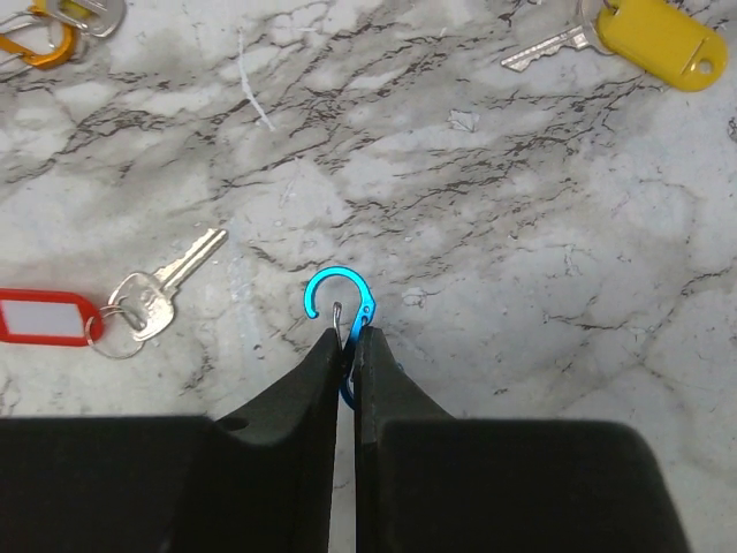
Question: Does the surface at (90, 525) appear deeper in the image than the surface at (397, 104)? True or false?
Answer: false

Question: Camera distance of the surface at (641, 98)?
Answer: 6.5 inches

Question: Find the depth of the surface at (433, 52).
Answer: 6.7 inches

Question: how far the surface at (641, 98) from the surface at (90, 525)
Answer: 7.9 inches

